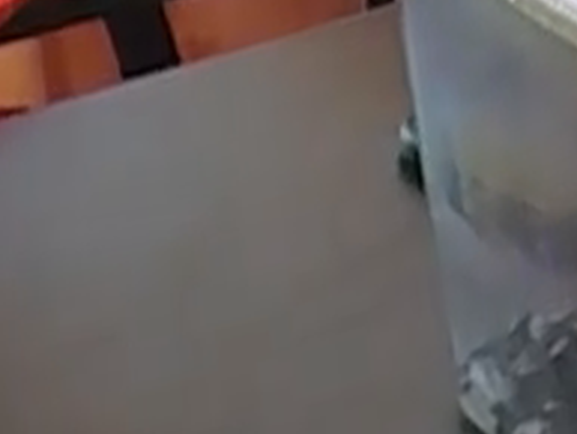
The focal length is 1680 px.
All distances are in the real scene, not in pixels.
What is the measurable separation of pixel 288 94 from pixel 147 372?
13.7cm

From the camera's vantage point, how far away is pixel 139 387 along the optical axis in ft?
1.460

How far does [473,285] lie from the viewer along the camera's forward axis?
1.386ft

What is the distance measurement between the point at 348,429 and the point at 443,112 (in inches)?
3.92

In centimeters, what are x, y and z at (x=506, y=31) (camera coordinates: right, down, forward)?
(4.6, -3.9, 35.6)

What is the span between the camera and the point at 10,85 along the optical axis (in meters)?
0.684

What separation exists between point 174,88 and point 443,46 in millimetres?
220

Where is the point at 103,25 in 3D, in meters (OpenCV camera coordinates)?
(-0.074, -0.076, 0.664)

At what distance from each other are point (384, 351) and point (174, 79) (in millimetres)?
163

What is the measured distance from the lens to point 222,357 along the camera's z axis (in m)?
0.451

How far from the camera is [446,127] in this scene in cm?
37.8

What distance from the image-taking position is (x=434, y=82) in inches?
14.63

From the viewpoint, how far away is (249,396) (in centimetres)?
44.0

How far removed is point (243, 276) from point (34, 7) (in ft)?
0.653

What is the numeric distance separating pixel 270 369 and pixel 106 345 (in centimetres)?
4.7

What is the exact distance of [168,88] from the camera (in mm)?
575

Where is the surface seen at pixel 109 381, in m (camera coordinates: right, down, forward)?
(-0.048, 0.044, 0.449)

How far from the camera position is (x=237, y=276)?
475 millimetres
